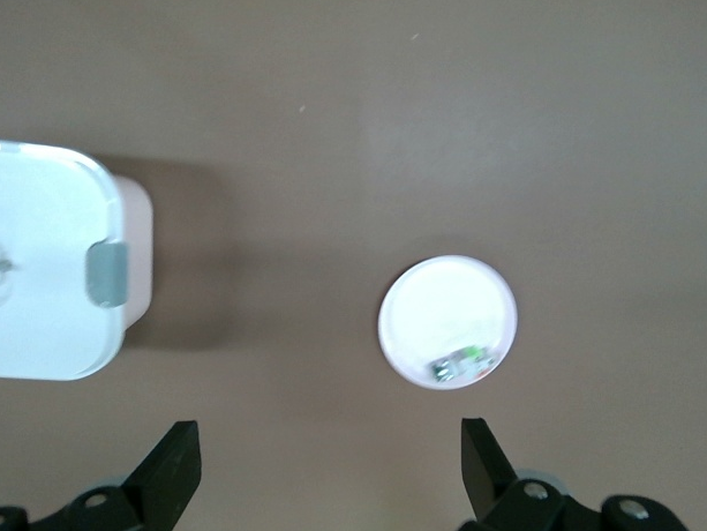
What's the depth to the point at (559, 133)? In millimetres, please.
Measured from the camera, the point at (559, 133) is 575 millimetres away.
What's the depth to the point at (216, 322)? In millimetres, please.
Measured from the camera, the point at (216, 322) is 617 millimetres away.
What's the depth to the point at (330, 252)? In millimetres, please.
Measured from the camera, the point at (330, 252) is 601 millimetres away.
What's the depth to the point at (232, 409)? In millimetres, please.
Measured from the camera, the point at (232, 409) is 637 millimetres away.
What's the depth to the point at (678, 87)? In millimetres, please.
Measured from the camera, the point at (678, 87) is 565 millimetres away.
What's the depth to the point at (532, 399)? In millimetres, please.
Measured from the camera, the point at (532, 399) is 634 millimetres away.
